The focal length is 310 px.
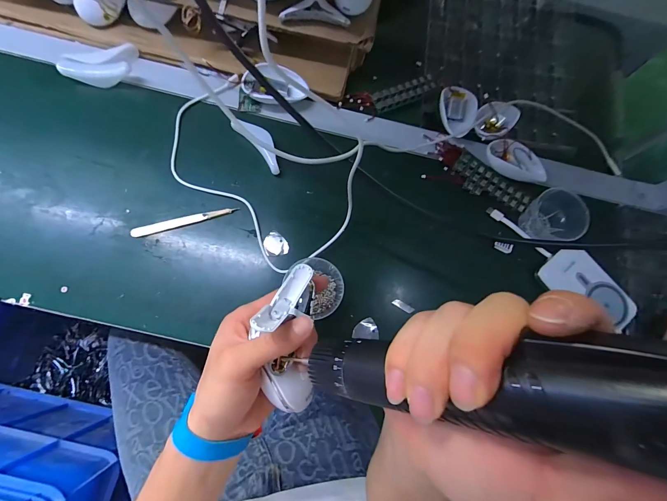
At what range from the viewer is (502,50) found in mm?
466

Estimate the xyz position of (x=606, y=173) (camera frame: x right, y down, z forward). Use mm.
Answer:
(398, -113, 445)

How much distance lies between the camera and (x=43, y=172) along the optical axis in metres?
0.374

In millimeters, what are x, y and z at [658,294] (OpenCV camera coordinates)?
(415, 56, 390)

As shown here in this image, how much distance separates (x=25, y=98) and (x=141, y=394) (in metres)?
0.446

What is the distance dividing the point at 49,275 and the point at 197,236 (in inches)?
6.67

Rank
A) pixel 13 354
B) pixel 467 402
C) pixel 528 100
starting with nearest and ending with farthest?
pixel 467 402, pixel 528 100, pixel 13 354

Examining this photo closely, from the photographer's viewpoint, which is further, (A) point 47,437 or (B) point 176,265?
(A) point 47,437

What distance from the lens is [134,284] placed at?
0.357m

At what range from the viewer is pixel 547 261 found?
1.271 feet

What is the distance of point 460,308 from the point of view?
0.458ft

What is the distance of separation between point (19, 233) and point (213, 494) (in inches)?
14.27

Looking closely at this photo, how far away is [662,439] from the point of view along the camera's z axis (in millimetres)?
88

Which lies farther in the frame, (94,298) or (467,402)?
(94,298)

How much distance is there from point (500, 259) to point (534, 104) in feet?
0.806

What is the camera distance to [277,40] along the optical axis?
0.422 metres

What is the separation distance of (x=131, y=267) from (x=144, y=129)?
0.178m

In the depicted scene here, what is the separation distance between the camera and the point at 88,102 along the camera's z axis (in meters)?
0.389

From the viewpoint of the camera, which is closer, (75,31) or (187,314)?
(187,314)

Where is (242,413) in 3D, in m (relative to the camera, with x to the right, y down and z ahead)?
(-0.071, 0.127, 0.239)

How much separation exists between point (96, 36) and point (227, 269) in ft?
1.232

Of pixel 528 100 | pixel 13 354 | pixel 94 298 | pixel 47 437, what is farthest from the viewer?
pixel 13 354

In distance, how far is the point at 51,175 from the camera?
373 mm
